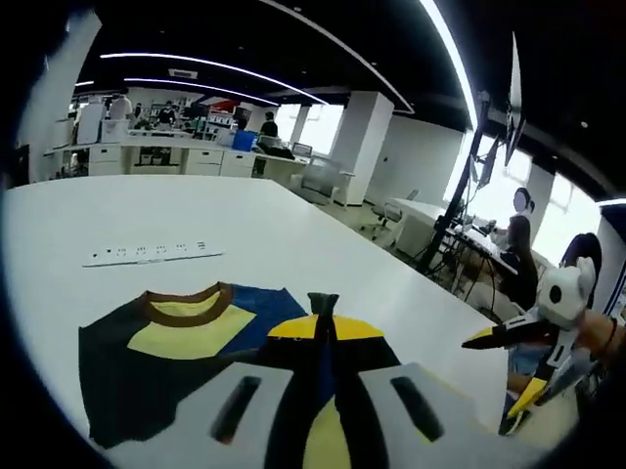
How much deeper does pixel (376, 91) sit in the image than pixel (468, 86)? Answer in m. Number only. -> 2.10
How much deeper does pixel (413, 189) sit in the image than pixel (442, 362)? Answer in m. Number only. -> 4.25
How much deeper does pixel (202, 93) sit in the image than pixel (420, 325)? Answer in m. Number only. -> 4.34
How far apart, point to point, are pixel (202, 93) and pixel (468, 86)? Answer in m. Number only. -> 6.87
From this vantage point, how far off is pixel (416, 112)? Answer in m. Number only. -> 4.18
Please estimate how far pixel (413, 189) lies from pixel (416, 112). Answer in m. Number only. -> 2.00
